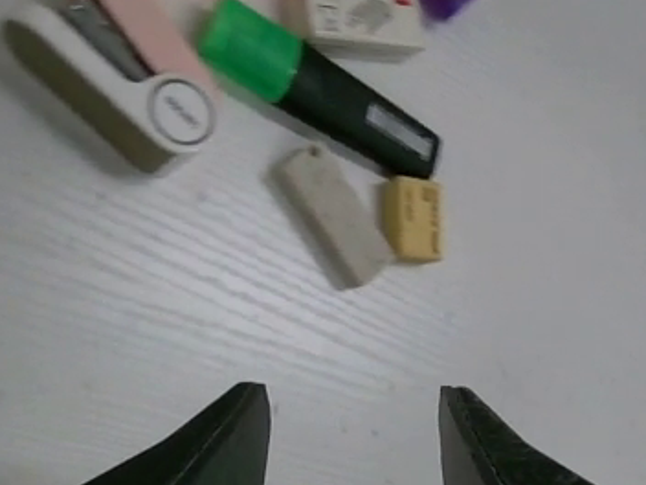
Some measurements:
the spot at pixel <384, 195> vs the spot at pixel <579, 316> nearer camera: the spot at pixel <384, 195>
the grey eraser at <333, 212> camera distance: 27 centimetres
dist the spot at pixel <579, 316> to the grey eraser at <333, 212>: 15 centimetres
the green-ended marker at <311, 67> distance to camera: 27 centimetres
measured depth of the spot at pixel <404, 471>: 28 centimetres
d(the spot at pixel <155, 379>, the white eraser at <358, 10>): 16 centimetres
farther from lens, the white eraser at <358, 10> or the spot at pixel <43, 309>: the white eraser at <358, 10>
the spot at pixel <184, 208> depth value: 25 centimetres
